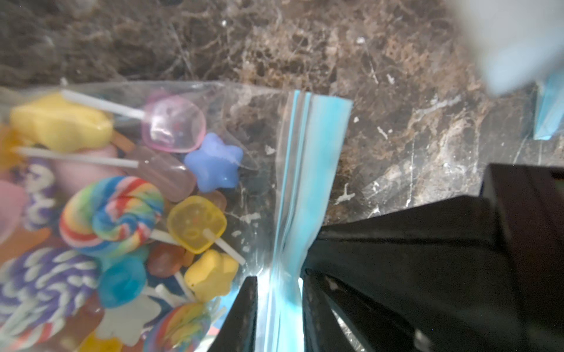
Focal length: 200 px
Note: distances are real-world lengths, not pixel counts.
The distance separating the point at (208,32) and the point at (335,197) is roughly 0.098 metres.
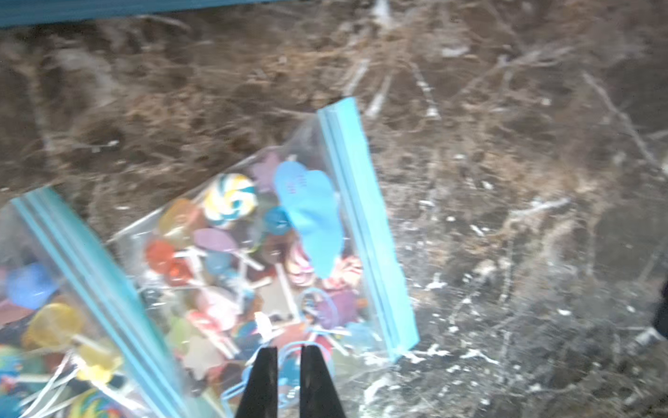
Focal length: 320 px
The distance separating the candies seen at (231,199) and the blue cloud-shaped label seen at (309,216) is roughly 0.040 metres.
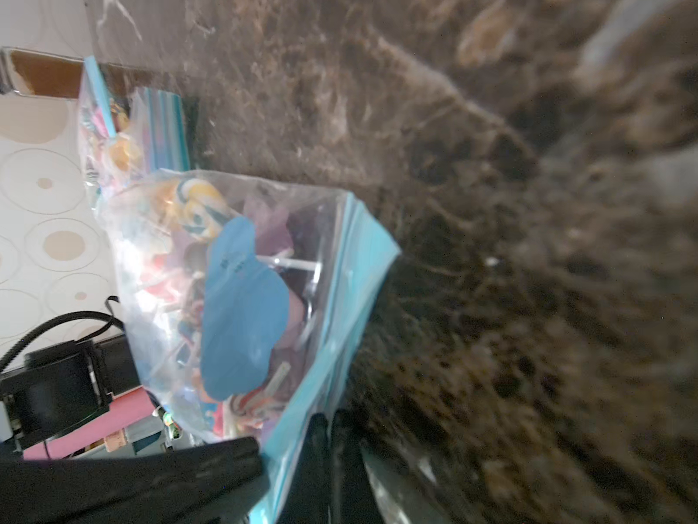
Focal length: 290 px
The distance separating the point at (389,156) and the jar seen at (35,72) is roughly 0.439 metres.
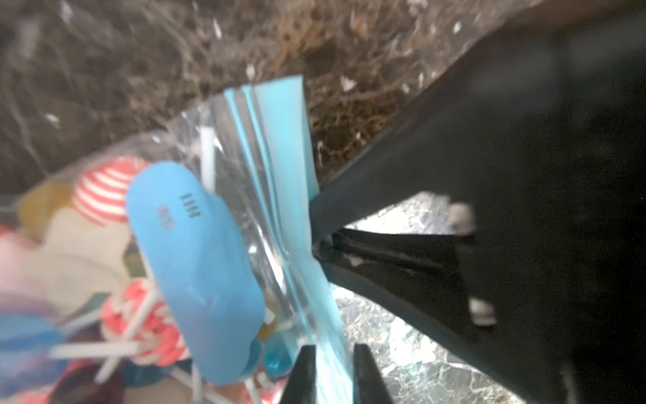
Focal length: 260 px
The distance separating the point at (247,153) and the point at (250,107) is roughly 0.014 metres.
